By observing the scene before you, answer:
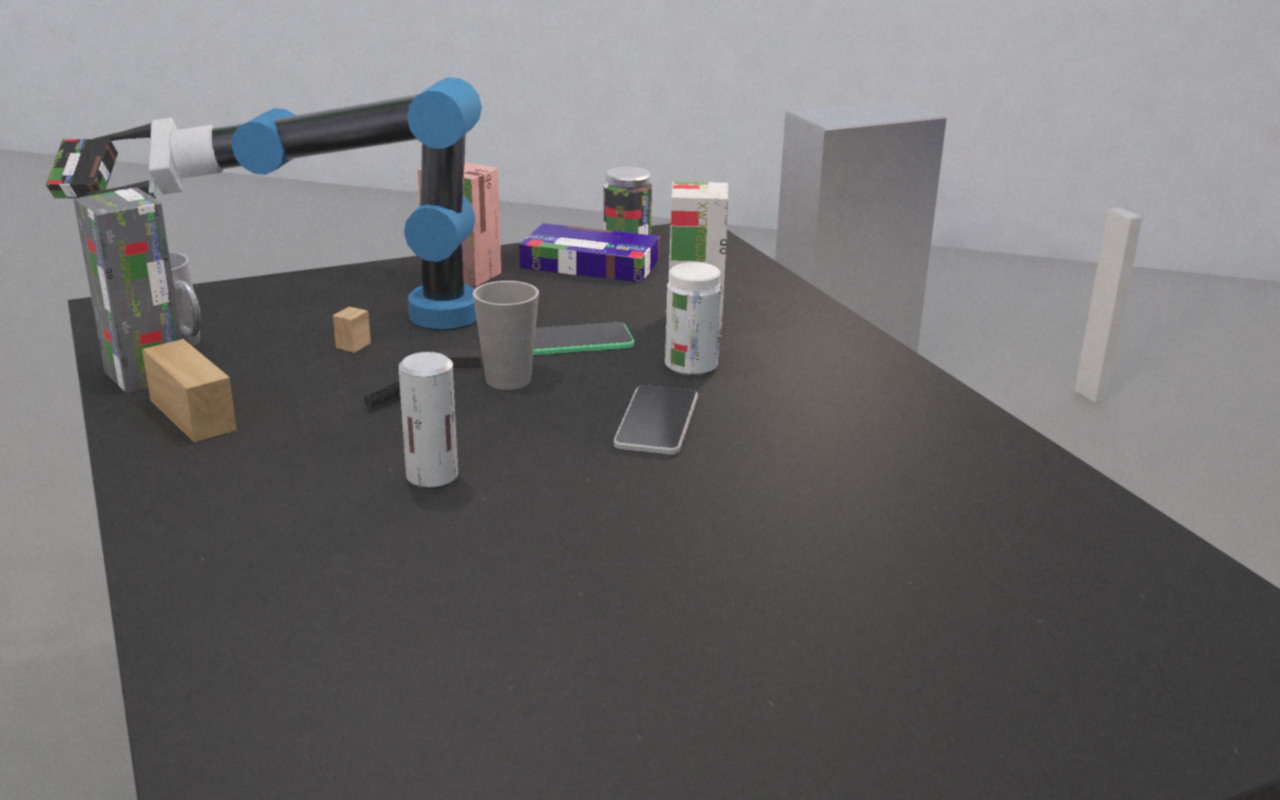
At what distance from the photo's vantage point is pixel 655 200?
186.56 inches

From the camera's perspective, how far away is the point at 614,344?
1.648 meters

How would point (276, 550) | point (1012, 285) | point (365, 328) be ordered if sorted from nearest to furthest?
1. point (276, 550)
2. point (365, 328)
3. point (1012, 285)

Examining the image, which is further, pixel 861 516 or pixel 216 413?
pixel 216 413

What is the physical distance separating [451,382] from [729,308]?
23.37 inches

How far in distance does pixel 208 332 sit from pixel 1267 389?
293.1 centimetres

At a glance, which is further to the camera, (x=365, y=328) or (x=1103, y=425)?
(x=1103, y=425)

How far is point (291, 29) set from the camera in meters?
4.832

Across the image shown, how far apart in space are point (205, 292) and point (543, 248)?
1.570ft

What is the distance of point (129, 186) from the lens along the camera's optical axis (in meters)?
1.701

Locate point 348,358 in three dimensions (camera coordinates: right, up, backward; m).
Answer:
(-0.364, 0.052, -1.611)

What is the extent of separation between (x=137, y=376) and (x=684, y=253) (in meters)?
0.678

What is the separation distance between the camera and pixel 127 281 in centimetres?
146.3

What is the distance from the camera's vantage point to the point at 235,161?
172.6cm

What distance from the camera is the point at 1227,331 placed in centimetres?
388.5

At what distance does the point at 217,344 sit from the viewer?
164.2 cm

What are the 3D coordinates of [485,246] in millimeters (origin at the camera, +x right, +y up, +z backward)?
(-220, 219, -1836)
